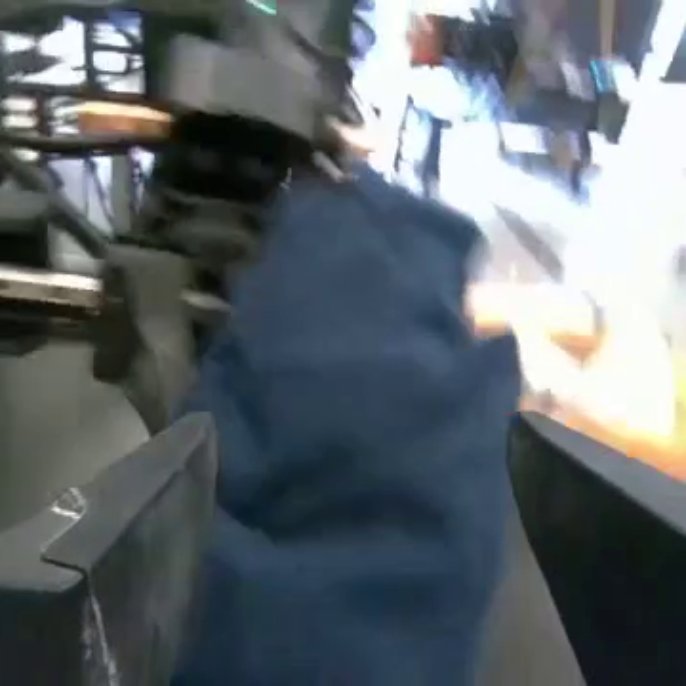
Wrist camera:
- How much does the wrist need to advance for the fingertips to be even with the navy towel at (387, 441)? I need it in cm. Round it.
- 5 centimeters
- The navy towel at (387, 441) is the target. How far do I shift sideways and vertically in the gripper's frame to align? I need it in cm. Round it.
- 1 centimeter right; 3 centimeters down
